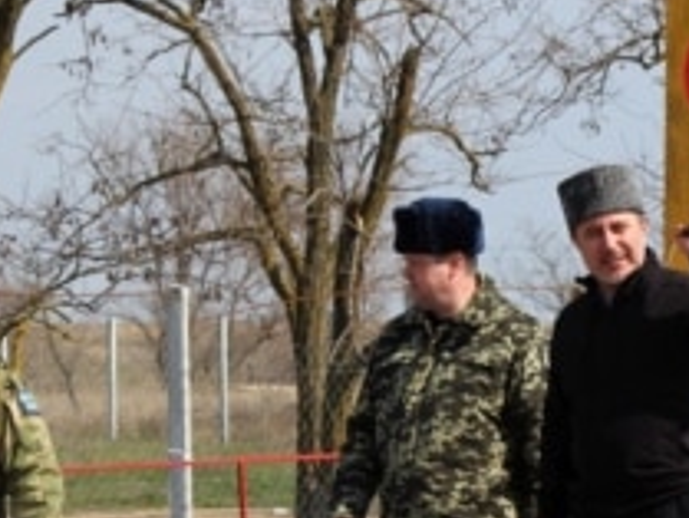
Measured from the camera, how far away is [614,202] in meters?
9.22

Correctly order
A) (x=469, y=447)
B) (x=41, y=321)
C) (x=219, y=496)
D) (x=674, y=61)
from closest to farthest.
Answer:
1. (x=469, y=447)
2. (x=674, y=61)
3. (x=41, y=321)
4. (x=219, y=496)

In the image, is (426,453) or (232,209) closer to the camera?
(426,453)

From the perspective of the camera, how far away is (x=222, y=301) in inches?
878

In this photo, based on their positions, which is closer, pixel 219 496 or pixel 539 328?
pixel 539 328

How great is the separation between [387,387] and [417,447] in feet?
0.86

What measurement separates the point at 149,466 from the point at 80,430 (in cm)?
1513

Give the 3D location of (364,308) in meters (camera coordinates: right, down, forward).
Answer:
(0.13, 0.31, 21.05)

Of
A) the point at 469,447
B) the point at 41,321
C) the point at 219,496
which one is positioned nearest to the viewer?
the point at 469,447

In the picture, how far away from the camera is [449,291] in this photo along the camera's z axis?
957 centimetres

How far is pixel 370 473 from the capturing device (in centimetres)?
978

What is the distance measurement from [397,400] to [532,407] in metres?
0.40

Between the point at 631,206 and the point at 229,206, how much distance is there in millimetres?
13603

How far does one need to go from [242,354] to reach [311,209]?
25.6 feet

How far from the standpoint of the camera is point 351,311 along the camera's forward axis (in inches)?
822

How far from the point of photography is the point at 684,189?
16667mm

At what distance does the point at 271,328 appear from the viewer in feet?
75.3

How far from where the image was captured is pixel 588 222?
30.2ft

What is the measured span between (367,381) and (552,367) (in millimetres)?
670

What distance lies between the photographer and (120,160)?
20.9m

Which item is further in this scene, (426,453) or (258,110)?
(258,110)

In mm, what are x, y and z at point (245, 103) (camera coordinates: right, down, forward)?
(-610, -961, 20640)

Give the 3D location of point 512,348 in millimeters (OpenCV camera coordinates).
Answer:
(489, 259, 9608)
